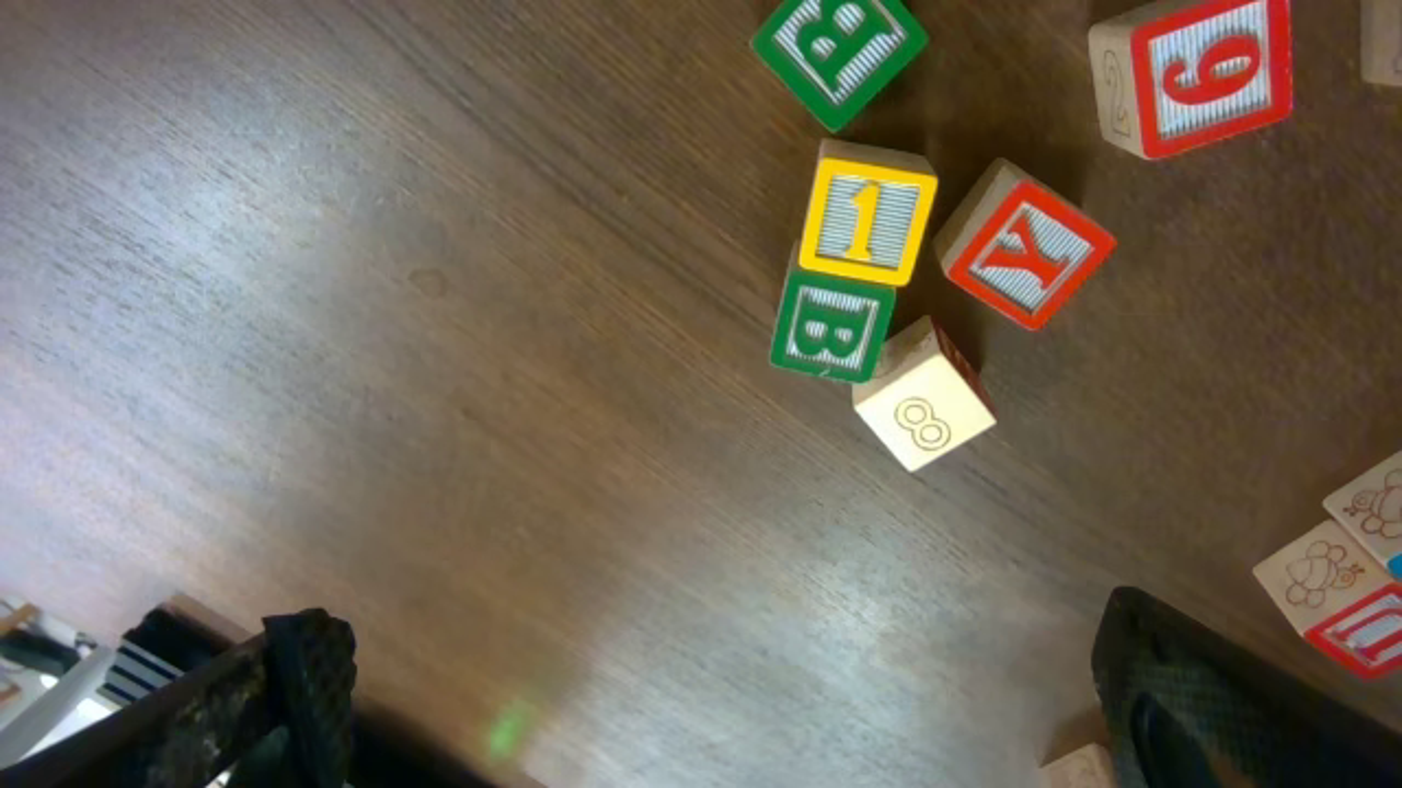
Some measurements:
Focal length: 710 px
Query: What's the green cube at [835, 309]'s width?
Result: 3.0 centimeters
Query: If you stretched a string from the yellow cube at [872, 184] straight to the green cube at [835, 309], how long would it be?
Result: 3.5 centimeters
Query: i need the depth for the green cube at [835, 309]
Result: 19.7 centimeters
